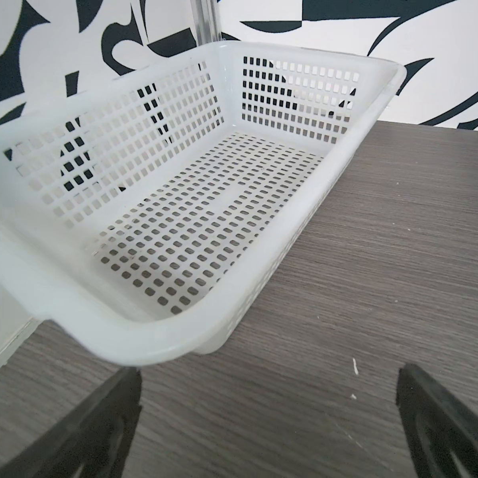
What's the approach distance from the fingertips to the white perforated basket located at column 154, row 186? 0.253 meters
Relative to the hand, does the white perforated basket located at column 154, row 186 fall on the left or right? left
